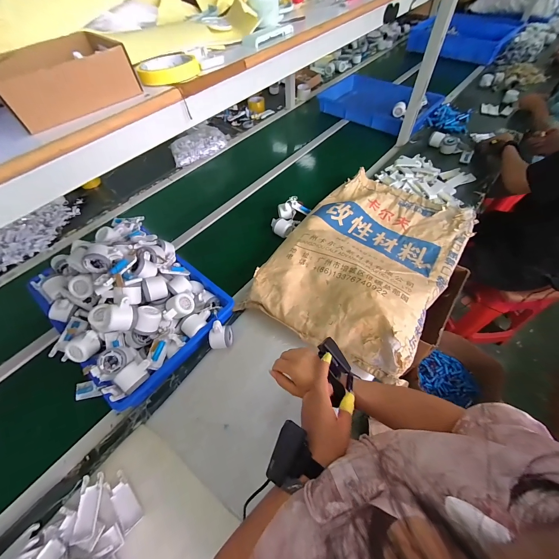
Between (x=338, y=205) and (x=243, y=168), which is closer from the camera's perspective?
(x=338, y=205)

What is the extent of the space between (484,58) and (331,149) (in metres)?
1.253

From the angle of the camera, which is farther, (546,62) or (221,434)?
(546,62)

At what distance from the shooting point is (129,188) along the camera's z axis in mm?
1141

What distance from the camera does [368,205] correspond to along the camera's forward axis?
0.932 metres

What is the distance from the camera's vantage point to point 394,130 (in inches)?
47.89

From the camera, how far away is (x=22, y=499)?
21.22 inches

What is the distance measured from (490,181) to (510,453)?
1.196 meters

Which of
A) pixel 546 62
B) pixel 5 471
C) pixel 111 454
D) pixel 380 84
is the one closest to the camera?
pixel 111 454

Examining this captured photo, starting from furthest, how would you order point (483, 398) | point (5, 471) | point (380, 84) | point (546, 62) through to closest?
point (546, 62) → point (380, 84) → point (483, 398) → point (5, 471)

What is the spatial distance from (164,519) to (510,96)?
207.5 cm

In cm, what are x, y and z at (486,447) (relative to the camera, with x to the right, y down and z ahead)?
(19.7, 16.0, 24.7)

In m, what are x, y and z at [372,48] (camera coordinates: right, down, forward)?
(0.680, -1.693, 1.898)

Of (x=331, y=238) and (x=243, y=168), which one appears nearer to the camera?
(x=331, y=238)

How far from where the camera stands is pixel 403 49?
2.003 meters

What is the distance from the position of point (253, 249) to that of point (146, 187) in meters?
0.552

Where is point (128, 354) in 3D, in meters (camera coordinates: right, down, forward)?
(-0.354, 0.175, 0.609)

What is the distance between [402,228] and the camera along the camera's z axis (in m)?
0.904

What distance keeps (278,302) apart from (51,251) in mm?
868

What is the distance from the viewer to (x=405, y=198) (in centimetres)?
98.0

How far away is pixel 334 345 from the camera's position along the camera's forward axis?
50.7cm

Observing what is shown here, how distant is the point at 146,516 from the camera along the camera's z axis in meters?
0.507

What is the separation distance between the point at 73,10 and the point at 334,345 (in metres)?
0.788
